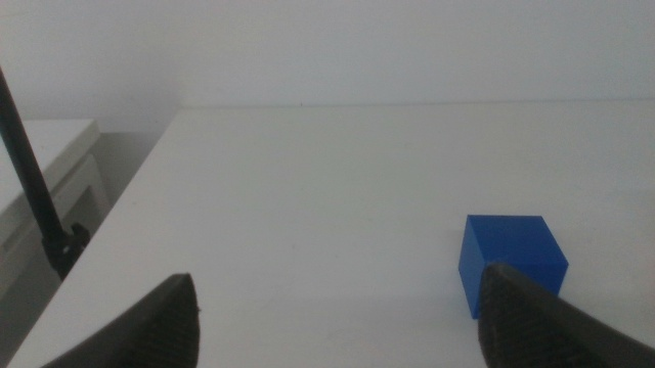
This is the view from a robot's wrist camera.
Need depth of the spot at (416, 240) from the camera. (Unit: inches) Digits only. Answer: 15.3
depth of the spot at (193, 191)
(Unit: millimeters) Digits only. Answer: 465
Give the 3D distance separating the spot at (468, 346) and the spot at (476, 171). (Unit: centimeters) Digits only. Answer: 22.3
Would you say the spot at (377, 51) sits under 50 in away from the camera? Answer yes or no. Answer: Yes.
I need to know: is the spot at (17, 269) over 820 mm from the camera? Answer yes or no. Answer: No.
